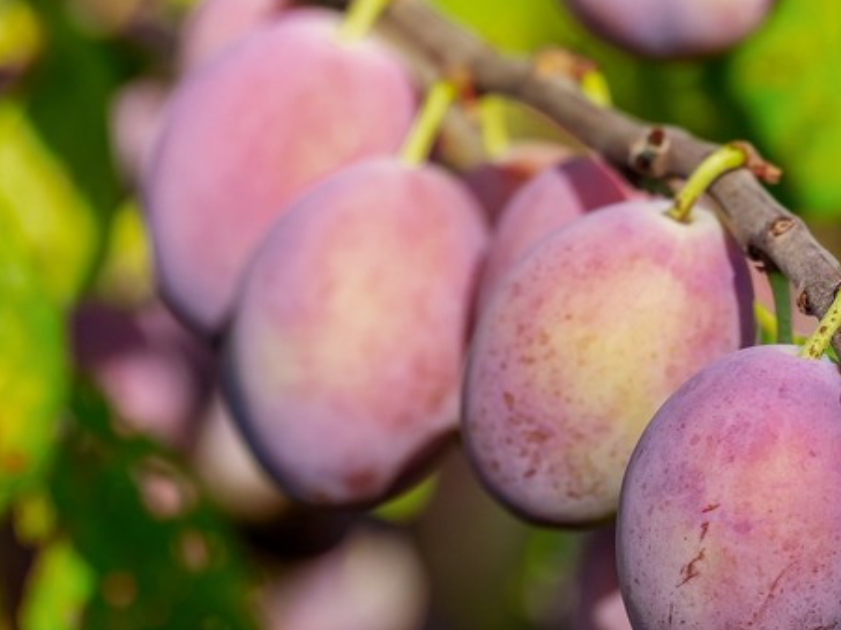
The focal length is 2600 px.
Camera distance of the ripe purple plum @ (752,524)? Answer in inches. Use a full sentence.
The ripe purple plum @ (752,524) appears at a camera distance of 12.2 in.
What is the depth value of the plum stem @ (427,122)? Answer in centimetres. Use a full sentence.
The z-distance from the camera to the plum stem @ (427,122) is 40.3 cm.
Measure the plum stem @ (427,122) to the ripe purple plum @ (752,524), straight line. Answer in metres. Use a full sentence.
A string stretched from the plum stem @ (427,122) to the ripe purple plum @ (752,524) would measure 0.119 m.
